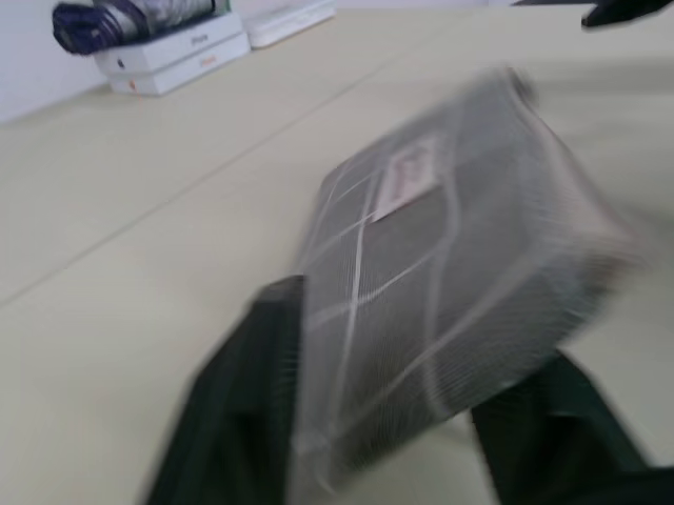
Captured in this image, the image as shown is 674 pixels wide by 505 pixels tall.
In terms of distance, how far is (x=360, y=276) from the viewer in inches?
5.04

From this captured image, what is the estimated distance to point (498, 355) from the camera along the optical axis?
67 millimetres

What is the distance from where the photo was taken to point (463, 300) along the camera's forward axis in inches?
3.01

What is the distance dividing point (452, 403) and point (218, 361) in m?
0.04

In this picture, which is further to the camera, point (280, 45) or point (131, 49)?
point (280, 45)

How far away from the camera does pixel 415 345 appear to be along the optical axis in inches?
3.18

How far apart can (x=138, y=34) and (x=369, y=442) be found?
550 mm

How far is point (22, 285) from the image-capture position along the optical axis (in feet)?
0.77

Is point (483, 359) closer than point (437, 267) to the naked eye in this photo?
Yes

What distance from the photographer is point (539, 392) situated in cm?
6.3

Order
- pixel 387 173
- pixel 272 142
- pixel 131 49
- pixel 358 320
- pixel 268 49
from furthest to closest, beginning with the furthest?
pixel 268 49 > pixel 131 49 > pixel 272 142 > pixel 387 173 > pixel 358 320

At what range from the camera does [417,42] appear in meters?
0.49

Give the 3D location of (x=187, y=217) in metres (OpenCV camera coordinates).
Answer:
(-0.094, -0.024, 0.265)

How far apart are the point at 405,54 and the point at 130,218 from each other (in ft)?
1.14

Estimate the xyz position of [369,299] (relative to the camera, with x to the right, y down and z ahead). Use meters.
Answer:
(0.009, 0.012, 0.114)

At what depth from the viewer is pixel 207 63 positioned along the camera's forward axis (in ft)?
1.73

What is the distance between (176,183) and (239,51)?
1.122 feet

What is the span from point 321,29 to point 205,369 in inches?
25.93

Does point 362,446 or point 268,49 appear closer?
point 362,446

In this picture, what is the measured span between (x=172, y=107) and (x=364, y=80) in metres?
0.21

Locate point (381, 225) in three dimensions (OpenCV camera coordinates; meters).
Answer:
(0.015, -0.010, 0.139)

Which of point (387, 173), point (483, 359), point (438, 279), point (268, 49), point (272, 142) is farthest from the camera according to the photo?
point (268, 49)

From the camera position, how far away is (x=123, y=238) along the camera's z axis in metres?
0.26
